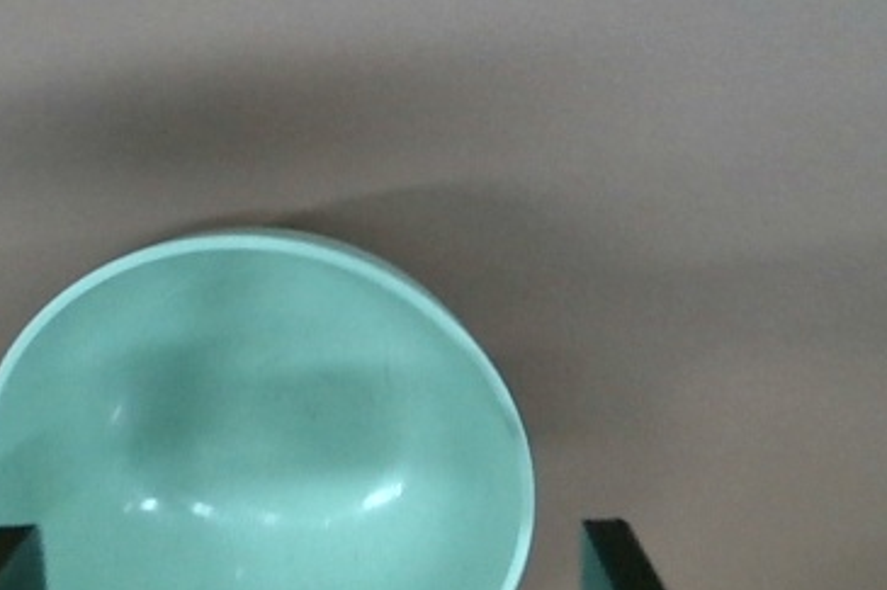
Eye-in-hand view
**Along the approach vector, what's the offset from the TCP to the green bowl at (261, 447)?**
Looks like 0.110 meters.

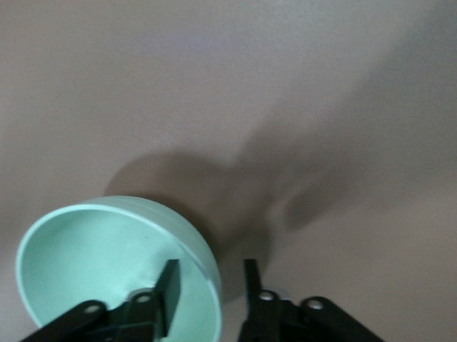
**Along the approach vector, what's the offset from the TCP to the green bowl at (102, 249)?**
Looks like 0.024 meters.

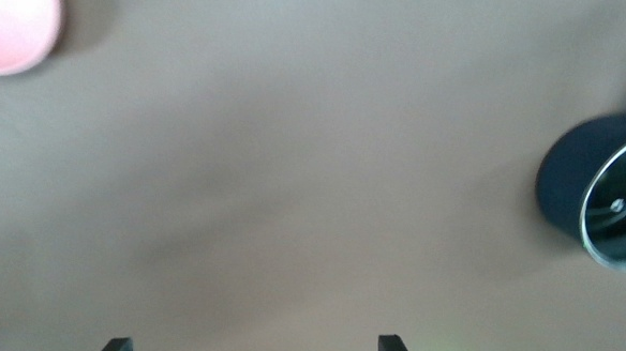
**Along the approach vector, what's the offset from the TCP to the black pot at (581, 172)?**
Looks like 0.289 meters.

